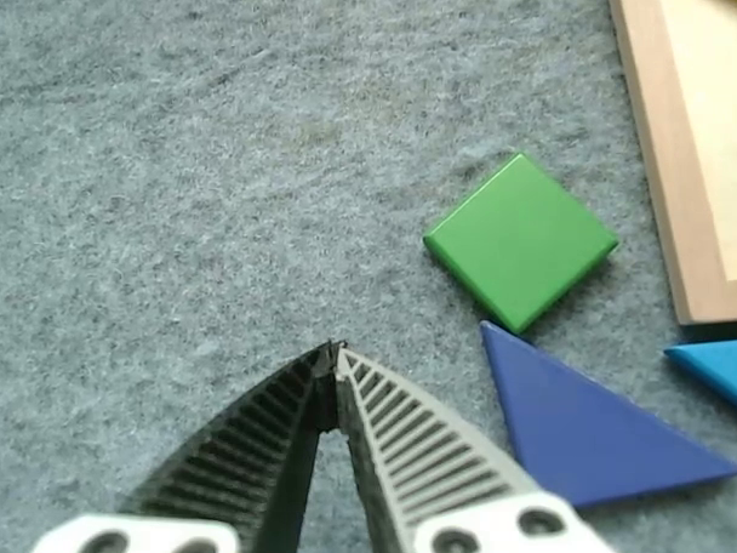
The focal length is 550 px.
**Question:** is the camera less than 3.6 in away from the green square at [523, 240]
**Answer:** No.

**Question:** How far does the surface at [203, 285] lie from the point of view of this shot in inches?
**Answer:** 6.3 in from the camera.

**Question:** please estimate depth for the surface at [452, 11]
Give it in inches.
**Answer:** Around 6.5 in.

**Question:** distance from the surface at [530, 543] to the green square at [523, 240] in inches?
**Answer:** Roughly 3.3 in in a straight line.

**Question:** Would you say the surface at [513, 238] sits under 3 in away from the camera?
**Answer:** No.

**Question:** Depth of the surface at [279, 444] from the viewer in inches?
**Answer:** 3.7 in or so.

**Question:** Identify whichever of the surface at [250, 264] and the surface at [530, 543] lies farther from the camera.
**Answer:** The surface at [250, 264] is farther.

**Question:** Could you estimate how far the surface at [703, 164] is from the camera in inches?
**Answer:** Maybe 5.6 in.

